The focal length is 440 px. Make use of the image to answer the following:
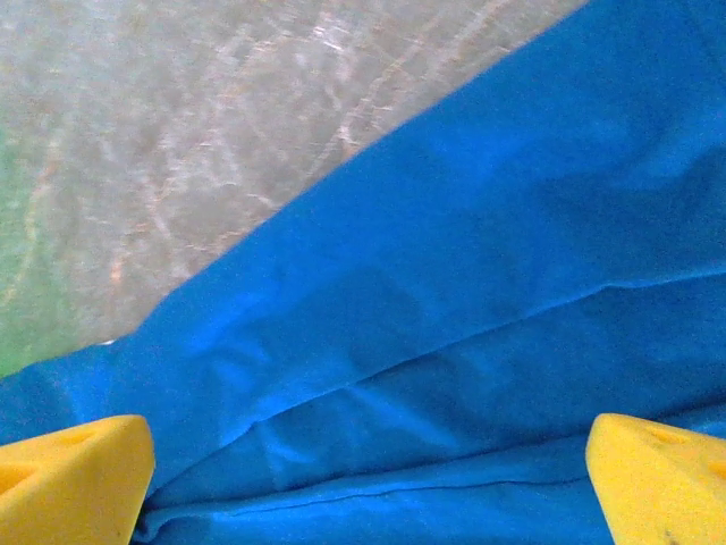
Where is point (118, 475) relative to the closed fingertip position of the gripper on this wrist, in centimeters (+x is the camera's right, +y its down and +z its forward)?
(-4.7, 0.3, -1.2)

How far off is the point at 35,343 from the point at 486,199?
1.274ft

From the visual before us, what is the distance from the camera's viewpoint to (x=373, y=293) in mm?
188

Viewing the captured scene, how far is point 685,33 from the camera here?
0.409 feet

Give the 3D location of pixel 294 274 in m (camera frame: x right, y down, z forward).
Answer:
(-0.033, 0.002, 0.198)

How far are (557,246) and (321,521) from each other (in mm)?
172

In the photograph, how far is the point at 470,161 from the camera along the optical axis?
0.153 m

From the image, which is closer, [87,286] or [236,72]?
[236,72]

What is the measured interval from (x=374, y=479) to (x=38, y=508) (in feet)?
0.504

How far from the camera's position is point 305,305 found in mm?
203

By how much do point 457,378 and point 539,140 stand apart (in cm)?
9.2

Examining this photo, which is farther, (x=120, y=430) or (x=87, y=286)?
(x=87, y=286)

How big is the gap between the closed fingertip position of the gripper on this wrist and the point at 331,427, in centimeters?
12.2

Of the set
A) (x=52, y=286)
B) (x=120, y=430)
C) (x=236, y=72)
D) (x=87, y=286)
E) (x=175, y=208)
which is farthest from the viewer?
(x=52, y=286)

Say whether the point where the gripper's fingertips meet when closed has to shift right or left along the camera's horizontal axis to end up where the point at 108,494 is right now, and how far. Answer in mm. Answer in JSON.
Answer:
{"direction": "left", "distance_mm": 47}

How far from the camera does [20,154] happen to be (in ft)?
1.086

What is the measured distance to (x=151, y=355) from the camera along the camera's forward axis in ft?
0.843

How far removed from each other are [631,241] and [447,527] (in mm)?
133

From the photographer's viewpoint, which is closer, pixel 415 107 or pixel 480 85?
pixel 480 85

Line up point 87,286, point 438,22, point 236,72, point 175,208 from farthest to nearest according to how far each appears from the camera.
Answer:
point 87,286 > point 175,208 > point 236,72 > point 438,22

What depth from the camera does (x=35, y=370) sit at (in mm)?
340

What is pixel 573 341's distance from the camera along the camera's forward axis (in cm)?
15.1

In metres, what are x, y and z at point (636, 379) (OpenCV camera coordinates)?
(0.087, 0.036, 0.142)

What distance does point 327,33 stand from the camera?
0.608 feet

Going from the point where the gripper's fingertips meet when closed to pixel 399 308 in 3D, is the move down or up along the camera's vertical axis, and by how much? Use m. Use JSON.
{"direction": "up", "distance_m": 0.019}

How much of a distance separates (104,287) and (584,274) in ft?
0.963

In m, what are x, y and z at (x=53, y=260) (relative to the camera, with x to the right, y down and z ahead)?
(-0.235, -0.006, 0.329)
